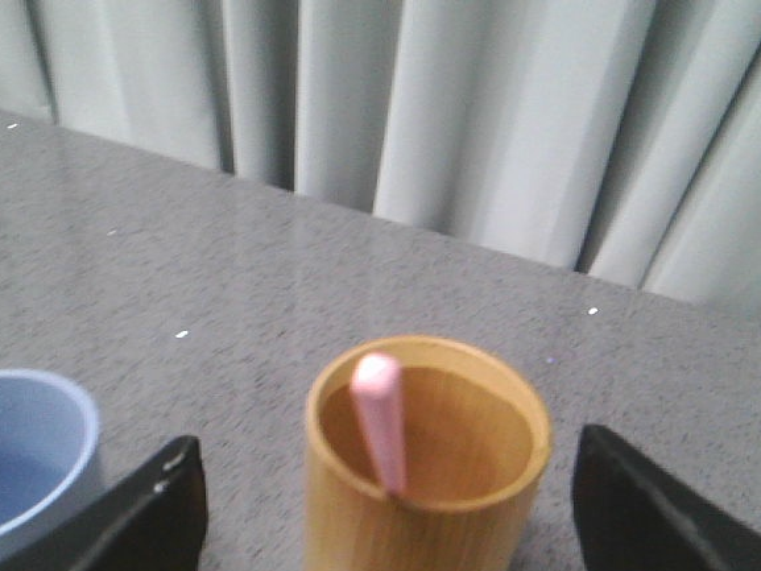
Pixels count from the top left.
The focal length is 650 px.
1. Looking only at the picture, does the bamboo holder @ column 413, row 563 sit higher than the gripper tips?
No.
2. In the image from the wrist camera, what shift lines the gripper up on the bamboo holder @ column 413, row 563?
Right by 0.5 cm, down by 7.7 cm.
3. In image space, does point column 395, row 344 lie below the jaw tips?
No.
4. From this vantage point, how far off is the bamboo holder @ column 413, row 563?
20.3 cm.
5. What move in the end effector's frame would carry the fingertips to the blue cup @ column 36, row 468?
Left by 14.8 cm, down by 8.8 cm, forward by 12.9 cm.
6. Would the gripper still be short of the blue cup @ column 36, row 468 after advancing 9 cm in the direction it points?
Yes.
